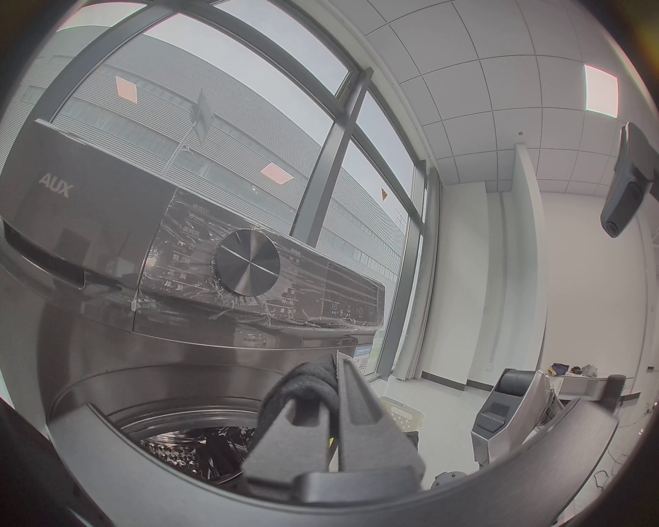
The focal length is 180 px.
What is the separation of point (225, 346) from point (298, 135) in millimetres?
1210

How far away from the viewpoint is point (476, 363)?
66.03 inches

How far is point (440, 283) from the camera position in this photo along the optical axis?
6.908 ft

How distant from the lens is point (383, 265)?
1703mm

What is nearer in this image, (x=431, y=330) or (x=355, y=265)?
(x=355, y=265)

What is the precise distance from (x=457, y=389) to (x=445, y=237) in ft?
6.637

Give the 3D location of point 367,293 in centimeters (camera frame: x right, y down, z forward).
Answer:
(6.8, 5.5, 31.6)

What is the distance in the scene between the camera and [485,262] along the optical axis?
181.7cm

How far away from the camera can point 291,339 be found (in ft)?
0.656

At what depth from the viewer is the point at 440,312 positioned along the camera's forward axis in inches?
79.31

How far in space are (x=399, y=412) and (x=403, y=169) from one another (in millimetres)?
2379

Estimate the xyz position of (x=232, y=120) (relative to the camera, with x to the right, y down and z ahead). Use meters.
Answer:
(-0.481, -0.713, 0.667)

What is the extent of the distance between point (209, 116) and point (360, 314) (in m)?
1.029

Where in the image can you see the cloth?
(302, 387)

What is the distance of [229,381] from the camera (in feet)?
0.516

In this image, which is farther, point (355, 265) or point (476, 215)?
point (476, 215)

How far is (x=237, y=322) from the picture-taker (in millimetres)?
153

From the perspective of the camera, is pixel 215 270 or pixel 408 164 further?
pixel 408 164
